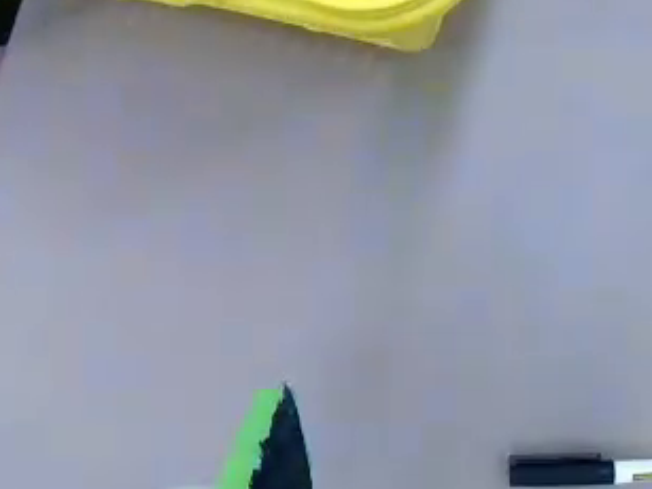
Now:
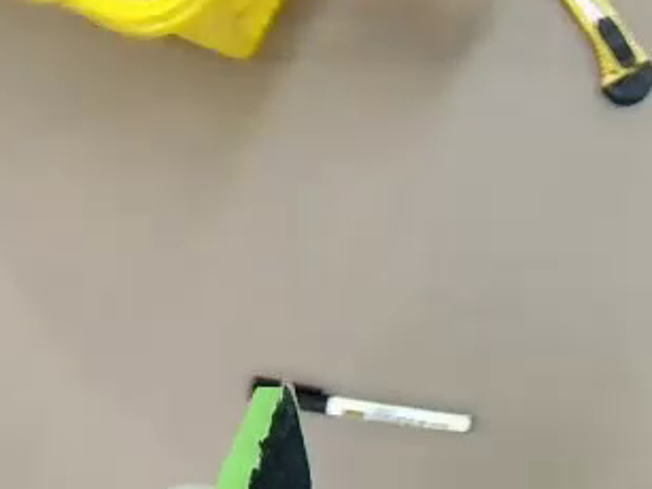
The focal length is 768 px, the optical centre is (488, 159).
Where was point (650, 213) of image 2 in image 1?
out of view
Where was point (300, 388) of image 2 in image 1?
[570, 460]
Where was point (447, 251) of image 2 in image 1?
out of view
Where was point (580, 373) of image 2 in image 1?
out of view
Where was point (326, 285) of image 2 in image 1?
[583, 326]
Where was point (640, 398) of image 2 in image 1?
out of view
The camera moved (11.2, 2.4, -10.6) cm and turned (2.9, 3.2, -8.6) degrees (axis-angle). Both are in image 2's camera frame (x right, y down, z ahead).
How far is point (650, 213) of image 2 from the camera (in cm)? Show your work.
Match in image 1: out of view, so can't triangulate
Estimated depth ≈ 48.0 cm
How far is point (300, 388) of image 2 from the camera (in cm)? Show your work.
Match in image 1: (570, 460)
Lens distortion: too large to triangulate
Estimated depth ≈ 44.6 cm
